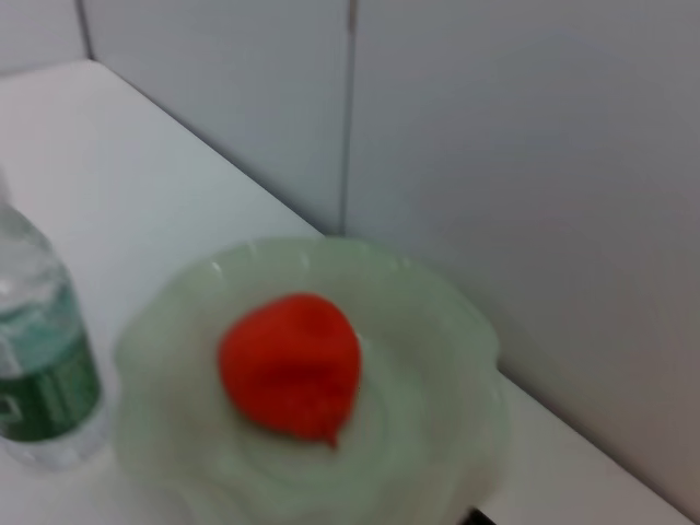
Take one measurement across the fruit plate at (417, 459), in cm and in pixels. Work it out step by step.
Real size ≈ 21.1 cm
Edges: (121, 381), (500, 381)
Apparent size = 500 - 121 = 379 px
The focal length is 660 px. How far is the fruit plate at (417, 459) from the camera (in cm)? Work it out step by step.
Depth = focal length * real size / apparent size = 660 * 21.1 / 379 = 36.7 cm
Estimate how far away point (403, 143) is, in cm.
43.9
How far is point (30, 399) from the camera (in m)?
0.326
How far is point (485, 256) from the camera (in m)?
0.430
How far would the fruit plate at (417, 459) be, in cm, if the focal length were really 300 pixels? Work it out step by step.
Depth = focal length * real size / apparent size = 300 * 21.1 / 379 = 16.7 cm
